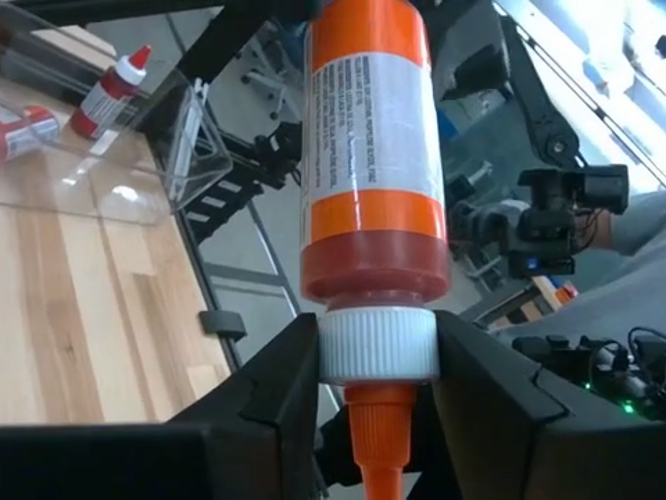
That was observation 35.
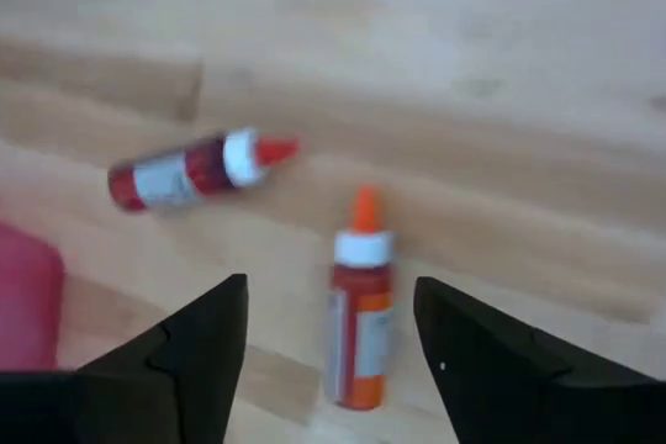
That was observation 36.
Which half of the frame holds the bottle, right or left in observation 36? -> left
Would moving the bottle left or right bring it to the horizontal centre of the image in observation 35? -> right
